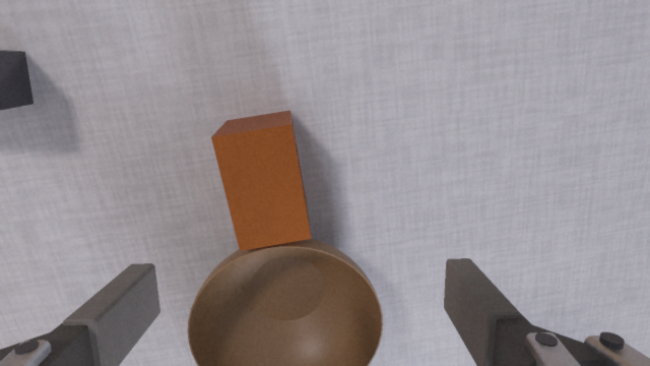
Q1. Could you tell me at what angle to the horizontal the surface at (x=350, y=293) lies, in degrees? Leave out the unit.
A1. 42

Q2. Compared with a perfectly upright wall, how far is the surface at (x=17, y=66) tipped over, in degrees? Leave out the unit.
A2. 0

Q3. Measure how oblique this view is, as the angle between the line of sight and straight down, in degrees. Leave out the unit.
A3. 19

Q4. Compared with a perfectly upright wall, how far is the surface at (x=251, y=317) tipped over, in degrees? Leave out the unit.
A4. 58

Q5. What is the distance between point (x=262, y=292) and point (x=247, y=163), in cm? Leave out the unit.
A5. 16.3

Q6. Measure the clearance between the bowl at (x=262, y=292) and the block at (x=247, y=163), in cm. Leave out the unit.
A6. 0.4

